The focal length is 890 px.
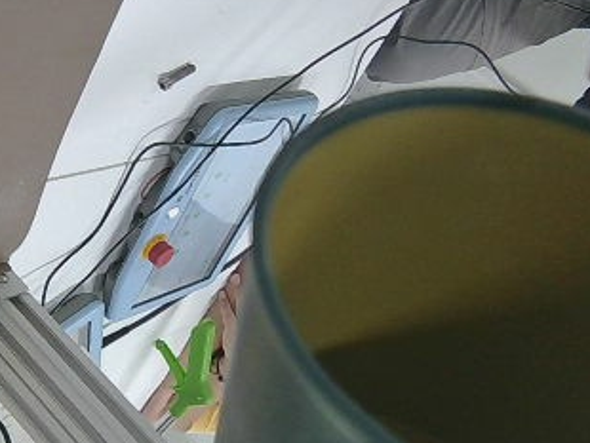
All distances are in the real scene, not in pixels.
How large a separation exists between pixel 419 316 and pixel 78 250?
0.750m

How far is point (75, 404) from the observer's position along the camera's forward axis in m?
0.525

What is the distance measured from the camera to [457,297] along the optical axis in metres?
0.185

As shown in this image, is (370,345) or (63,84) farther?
(63,84)

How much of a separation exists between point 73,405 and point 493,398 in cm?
38.6

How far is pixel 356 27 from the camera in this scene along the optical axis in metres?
1.072

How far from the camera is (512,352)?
0.609 ft

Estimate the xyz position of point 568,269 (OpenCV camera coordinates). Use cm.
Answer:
(5.1, 0.9, 17.4)

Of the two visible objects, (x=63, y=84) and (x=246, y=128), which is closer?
(x=63, y=84)

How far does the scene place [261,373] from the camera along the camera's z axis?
127 millimetres

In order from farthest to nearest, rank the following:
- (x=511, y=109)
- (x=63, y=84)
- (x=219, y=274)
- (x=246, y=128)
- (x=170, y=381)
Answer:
(x=170, y=381), (x=219, y=274), (x=246, y=128), (x=63, y=84), (x=511, y=109)

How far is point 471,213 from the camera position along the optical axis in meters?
0.176

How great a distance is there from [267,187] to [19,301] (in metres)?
0.452

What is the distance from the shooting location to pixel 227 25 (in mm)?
825

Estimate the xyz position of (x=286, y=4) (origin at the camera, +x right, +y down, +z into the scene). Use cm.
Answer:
(-1.0, -21.4, 89.3)

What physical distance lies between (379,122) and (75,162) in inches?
25.60

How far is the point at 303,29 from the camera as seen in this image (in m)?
0.959

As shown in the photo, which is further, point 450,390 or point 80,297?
point 80,297

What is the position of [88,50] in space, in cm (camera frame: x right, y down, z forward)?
(-11.5, -9.6, 48.8)

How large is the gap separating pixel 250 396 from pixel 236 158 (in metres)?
0.844

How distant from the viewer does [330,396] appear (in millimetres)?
114

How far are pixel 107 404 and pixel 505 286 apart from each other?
15.39 inches

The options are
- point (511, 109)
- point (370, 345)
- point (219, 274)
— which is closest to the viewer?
point (511, 109)
